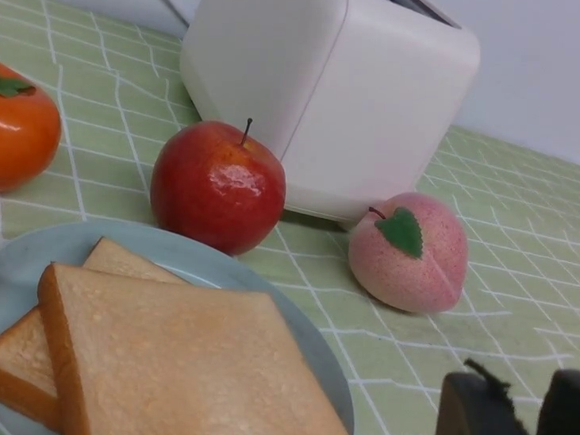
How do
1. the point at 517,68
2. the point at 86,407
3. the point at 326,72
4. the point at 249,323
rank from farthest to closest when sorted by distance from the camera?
the point at 517,68 > the point at 326,72 > the point at 249,323 > the point at 86,407

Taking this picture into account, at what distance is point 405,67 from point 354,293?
14.9 cm

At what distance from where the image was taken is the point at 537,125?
3.443 feet

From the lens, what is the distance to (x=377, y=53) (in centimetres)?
44.7

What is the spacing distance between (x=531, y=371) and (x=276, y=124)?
0.246 metres

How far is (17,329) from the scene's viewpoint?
28.8 centimetres

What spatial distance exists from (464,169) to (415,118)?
0.374 metres

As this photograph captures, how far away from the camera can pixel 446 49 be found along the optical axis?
1.526 ft

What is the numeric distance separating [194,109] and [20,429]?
0.397 m

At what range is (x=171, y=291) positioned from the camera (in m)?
0.329

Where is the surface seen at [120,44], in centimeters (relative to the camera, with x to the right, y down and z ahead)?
(-16.0, -16.3, 67.3)

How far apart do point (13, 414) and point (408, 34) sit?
315 mm

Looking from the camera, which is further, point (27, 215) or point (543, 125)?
point (543, 125)

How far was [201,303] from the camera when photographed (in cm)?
33.2

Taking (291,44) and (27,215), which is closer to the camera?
(27,215)

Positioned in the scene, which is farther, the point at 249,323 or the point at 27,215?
the point at 27,215

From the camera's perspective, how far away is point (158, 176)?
0.413 m

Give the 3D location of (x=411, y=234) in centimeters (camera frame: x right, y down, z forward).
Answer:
(7.5, 1.1, 45.2)

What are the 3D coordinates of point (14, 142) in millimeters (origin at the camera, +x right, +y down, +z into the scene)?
(-142, -39, 362)

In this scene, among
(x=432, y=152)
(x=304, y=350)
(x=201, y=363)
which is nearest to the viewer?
(x=201, y=363)

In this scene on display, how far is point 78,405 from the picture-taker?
25.2cm

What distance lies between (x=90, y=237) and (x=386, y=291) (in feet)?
0.637

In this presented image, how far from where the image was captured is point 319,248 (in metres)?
0.514
